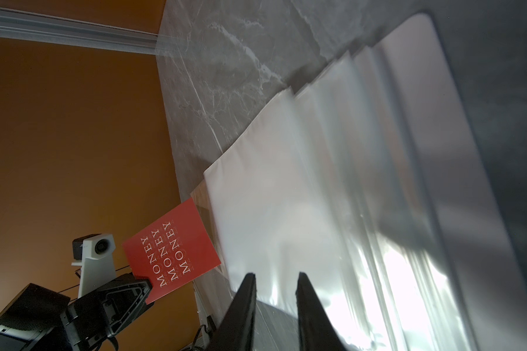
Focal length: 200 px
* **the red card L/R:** Left.
